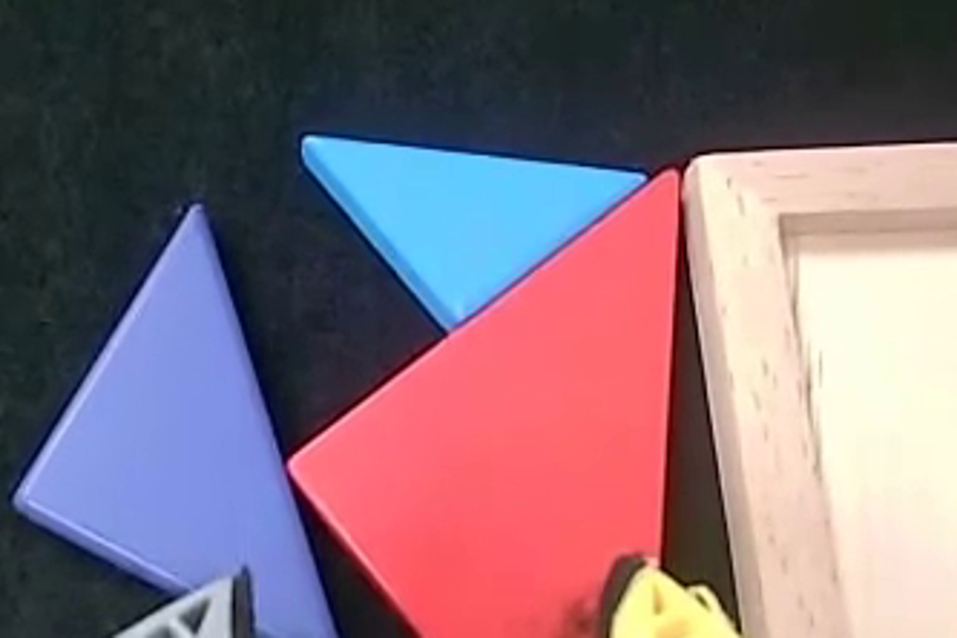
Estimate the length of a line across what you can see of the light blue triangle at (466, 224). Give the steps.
Real size ≈ 2.5 cm
Endpoints: (455, 327), (475, 152)
Size in pixels = √((475 - 455)² + (327 - 152)²) = 176 px
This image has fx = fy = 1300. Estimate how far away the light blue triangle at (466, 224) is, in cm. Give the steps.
Distance = focal length × real size / size in pixels = 1300 × 2.5 / 176 = 18.5 cm
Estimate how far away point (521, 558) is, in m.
0.164
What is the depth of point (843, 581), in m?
0.171
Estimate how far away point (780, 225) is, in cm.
18.0
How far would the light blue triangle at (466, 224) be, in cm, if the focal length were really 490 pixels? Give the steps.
Distance = focal length × real size / size in pixels = 490 × 2.5 / 176 = 7.0 cm
